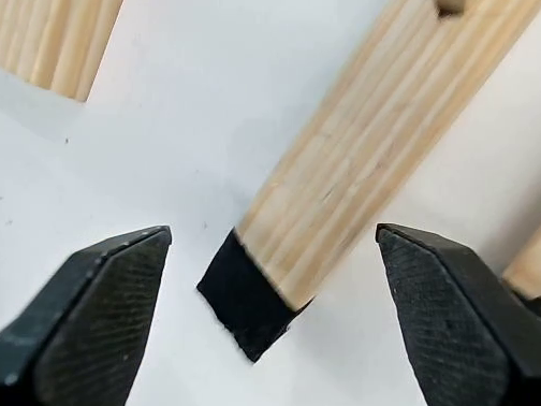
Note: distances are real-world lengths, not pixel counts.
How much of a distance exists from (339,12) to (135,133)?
10.1 cm

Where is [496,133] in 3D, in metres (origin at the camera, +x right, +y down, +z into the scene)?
(0.073, -0.022, 0.107)

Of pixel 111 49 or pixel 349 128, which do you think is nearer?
pixel 349 128

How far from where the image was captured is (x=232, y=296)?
132 millimetres

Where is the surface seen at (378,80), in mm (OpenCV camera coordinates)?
(34, -39, 107)

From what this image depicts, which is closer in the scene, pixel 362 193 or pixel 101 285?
pixel 101 285

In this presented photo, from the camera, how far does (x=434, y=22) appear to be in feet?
0.33

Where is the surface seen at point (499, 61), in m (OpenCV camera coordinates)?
(0.067, -0.041, 0.098)

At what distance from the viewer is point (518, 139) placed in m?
0.10

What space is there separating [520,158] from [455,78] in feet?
0.11

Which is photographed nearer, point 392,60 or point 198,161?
point 392,60

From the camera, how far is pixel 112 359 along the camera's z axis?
6.6 centimetres

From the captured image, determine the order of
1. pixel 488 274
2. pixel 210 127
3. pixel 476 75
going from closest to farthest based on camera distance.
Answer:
pixel 488 274, pixel 476 75, pixel 210 127

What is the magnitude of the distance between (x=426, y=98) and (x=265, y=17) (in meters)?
0.07

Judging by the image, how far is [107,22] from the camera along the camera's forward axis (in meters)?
0.16

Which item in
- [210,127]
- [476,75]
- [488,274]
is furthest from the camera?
[210,127]

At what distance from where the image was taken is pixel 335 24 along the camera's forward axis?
12.5 centimetres

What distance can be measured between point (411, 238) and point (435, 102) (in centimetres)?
4.6

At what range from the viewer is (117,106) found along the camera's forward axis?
160 millimetres

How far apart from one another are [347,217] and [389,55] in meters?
0.05

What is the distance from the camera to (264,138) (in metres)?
0.13

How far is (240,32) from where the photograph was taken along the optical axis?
0.14m

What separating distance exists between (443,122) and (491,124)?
0.02 m
